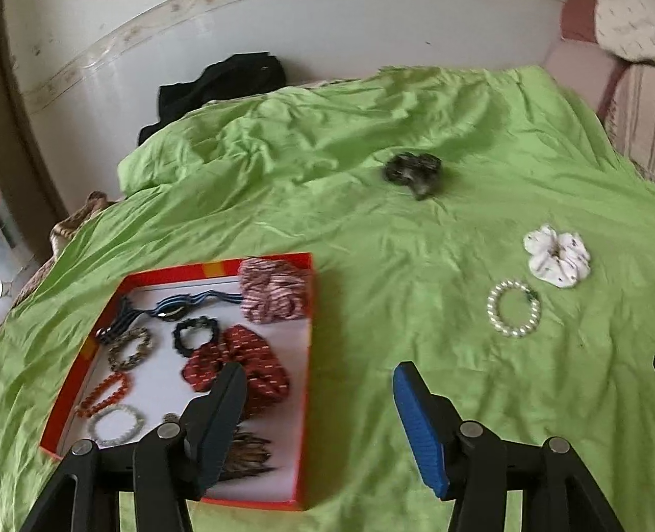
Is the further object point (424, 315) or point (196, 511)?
point (424, 315)

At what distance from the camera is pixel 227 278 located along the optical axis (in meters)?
0.373

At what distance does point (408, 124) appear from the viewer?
1.773 ft

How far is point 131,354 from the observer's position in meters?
0.291

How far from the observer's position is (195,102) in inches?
25.23

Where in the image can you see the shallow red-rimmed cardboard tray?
(306,354)

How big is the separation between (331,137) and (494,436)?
1.866 ft

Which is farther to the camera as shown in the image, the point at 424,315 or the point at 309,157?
the point at 309,157

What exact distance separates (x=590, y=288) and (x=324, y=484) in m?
0.349

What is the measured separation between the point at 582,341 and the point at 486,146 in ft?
1.439

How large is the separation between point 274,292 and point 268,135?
0.396 meters

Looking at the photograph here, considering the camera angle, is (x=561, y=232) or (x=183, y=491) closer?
(x=183, y=491)

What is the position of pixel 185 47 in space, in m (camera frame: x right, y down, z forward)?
(-0.408, -0.654, 0.690)

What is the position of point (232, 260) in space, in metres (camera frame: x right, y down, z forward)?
(-0.114, -0.007, 0.368)

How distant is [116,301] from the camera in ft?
1.136

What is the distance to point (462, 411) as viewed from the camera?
0.669 ft

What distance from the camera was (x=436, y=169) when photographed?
1.554 ft

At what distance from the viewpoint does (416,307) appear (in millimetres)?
298
